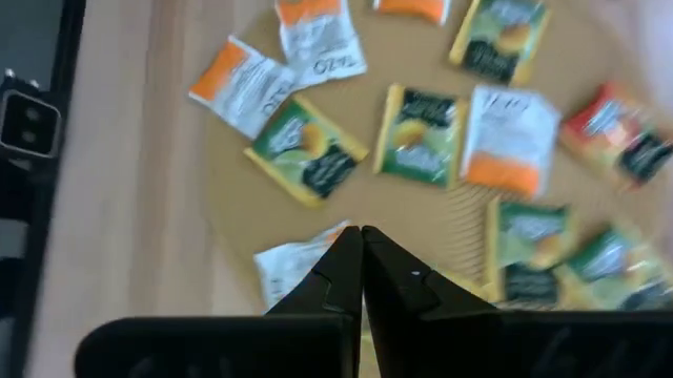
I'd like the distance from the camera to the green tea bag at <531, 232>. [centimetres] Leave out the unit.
25.6

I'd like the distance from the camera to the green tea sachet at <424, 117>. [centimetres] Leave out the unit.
27.4

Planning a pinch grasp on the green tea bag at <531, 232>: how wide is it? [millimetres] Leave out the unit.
59

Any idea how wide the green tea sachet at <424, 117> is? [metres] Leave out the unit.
0.063

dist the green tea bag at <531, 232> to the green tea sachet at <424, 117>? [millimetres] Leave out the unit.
120

